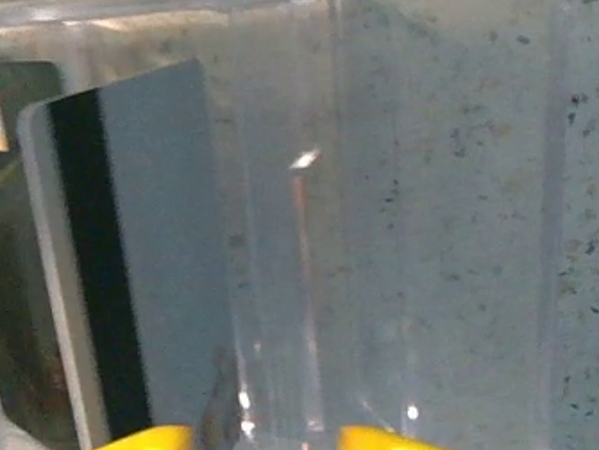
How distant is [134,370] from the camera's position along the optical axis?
0.407 ft

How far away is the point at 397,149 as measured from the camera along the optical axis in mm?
161

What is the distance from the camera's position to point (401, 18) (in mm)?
151

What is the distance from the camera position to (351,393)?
181 millimetres

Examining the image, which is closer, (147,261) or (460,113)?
(147,261)

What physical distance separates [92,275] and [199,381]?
4.6cm

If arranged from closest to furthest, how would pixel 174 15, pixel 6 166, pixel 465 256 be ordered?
pixel 6 166, pixel 174 15, pixel 465 256

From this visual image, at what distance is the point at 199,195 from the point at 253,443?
7.4 centimetres

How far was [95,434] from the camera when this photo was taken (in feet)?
0.38

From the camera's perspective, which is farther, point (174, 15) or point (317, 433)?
point (317, 433)

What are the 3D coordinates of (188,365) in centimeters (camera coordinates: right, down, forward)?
(-2.3, 2.9, 14.4)

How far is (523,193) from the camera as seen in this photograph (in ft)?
0.55

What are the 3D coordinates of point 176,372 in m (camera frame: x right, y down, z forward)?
(-0.025, 0.029, 0.138)

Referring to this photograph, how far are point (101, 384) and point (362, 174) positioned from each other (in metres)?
0.08

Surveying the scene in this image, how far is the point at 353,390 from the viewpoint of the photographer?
181 millimetres

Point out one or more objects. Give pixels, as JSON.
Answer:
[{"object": "clear tray", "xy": [449, 213]}]

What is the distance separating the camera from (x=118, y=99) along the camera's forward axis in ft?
0.39
